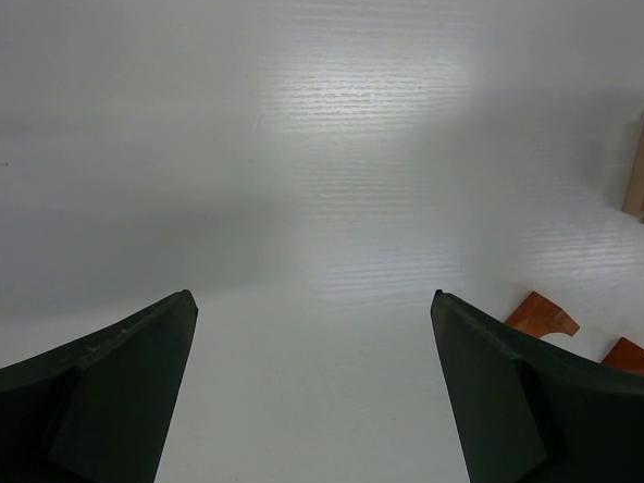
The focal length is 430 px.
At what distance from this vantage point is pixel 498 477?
89mm

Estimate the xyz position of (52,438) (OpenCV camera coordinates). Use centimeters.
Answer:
(-4.6, 3.4, 7.3)

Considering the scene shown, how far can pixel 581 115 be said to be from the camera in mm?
280

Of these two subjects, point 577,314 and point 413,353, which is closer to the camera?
point 413,353

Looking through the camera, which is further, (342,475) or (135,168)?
(342,475)

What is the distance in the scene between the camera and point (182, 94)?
218 mm

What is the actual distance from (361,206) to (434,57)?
95 mm

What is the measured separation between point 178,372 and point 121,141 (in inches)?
5.46

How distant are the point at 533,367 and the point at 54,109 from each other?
0.229 meters

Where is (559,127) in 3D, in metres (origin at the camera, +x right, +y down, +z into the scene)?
(0.158, -0.076, 0.279)

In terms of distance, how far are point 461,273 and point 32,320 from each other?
10.59 inches

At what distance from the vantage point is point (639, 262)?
1.116ft

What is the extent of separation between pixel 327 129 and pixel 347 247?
7.4 centimetres

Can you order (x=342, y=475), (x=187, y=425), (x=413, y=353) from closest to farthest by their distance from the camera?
(x=187, y=425), (x=413, y=353), (x=342, y=475)

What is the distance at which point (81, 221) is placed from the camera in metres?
0.227

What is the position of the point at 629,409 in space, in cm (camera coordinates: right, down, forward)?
(3.6, 2.0, 4.9)

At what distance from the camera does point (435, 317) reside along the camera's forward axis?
142mm

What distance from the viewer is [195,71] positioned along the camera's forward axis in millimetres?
216

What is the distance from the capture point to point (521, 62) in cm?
25.6

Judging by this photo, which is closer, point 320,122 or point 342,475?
point 320,122

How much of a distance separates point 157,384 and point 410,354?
231mm

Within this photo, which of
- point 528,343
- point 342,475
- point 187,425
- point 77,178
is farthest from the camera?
point 342,475

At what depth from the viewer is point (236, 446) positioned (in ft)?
0.996
